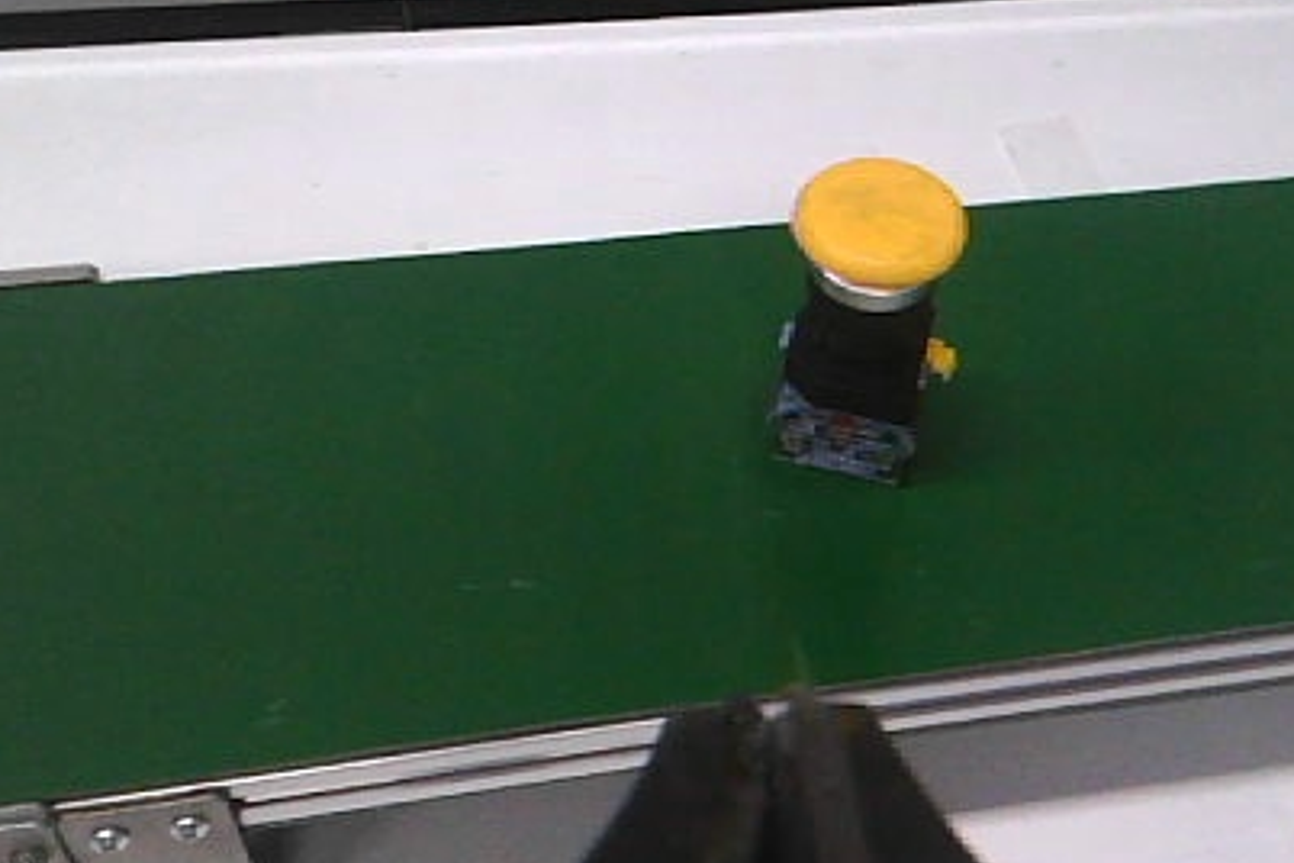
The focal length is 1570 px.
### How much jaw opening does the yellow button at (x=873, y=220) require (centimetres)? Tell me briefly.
Probably around 3.7 cm.

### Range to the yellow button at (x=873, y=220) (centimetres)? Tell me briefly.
33.6 cm.

